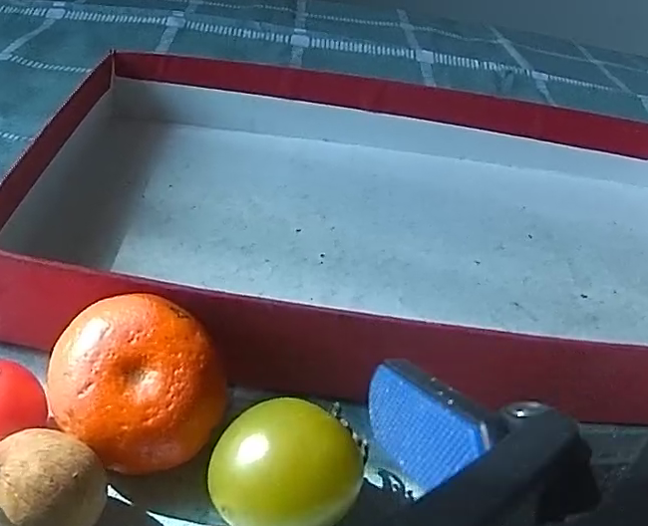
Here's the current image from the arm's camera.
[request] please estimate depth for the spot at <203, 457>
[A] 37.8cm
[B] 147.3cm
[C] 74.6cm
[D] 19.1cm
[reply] [D]
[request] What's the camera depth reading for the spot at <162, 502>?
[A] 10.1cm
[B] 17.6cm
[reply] [B]
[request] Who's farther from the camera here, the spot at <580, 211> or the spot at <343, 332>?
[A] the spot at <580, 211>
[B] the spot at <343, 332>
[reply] [A]
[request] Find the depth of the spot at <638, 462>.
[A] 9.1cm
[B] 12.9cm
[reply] [A]
